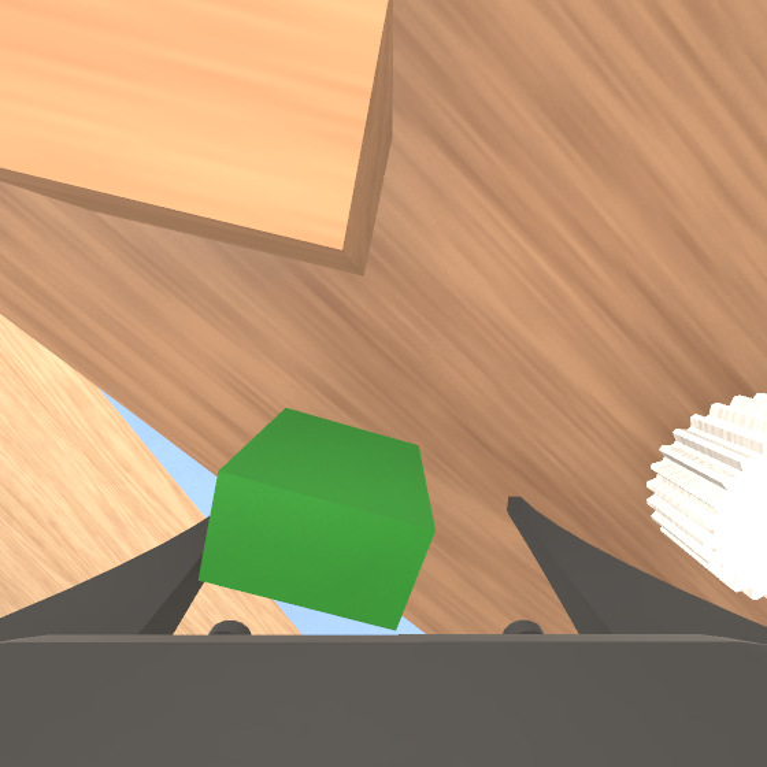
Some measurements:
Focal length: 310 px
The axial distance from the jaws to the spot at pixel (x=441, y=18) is 0.5 cm.
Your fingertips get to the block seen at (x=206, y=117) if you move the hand 2.2 cm left, 7.6 cm up and 2.8 cm back.
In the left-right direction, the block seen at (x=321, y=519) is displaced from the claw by 1.0 cm left.
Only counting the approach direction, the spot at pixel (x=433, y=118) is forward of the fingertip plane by 0.6 cm.
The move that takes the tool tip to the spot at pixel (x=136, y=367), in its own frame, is 6.6 cm left, 3.7 cm up and 0.8 cm forward.
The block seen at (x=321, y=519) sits 5.4 cm from the camera.
